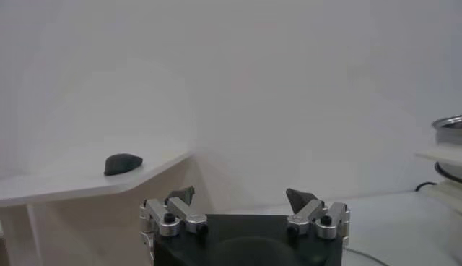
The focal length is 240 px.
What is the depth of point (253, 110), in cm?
68.9
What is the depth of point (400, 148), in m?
0.65
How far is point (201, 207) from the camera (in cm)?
75.8
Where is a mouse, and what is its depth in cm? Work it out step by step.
Position in the image: (122, 162)
Edges: (105, 166), (142, 160)
Apparent size = sqrt((142 - 105)^2 + (166 - 160)^2) = 37 px
Real size: about 8.2 cm
Distance from the camera = focal length * real size / apparent size = 240 * 8.2 / 37 = 53.2 cm
